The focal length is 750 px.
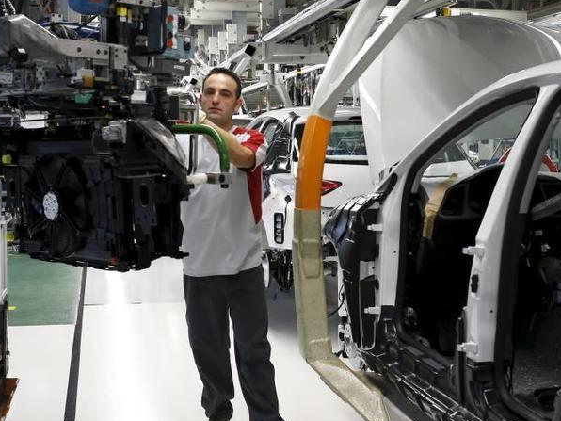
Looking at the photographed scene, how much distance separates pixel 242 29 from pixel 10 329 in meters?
5.88

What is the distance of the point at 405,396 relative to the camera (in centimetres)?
324

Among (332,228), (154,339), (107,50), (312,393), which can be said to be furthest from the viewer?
(154,339)

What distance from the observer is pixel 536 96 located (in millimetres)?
2506

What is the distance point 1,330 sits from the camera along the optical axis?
3.99m

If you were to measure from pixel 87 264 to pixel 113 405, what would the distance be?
5.93ft

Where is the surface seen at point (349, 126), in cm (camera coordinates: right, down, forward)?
(61, -74, 664)

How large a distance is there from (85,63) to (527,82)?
1.48m

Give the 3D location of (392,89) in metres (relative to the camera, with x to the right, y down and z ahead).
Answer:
(0.67, -0.73, 4.51)

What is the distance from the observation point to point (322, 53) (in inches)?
334

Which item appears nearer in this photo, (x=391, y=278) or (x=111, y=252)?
(x=111, y=252)

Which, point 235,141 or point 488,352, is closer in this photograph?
point 488,352

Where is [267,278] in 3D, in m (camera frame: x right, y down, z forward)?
(-0.12, 0.62, 6.89)

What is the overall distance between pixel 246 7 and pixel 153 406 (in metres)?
7.11

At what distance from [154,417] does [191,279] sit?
0.95 metres

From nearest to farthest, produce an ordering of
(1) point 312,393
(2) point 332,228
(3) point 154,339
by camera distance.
(2) point 332,228
(1) point 312,393
(3) point 154,339

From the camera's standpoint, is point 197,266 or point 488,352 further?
point 197,266

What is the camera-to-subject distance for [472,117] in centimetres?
293

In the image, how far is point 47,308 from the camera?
22.4ft

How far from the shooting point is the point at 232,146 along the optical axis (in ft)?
10.5

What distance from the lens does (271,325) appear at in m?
6.22

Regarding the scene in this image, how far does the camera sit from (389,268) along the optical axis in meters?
3.37

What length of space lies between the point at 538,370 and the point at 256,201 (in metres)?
1.48
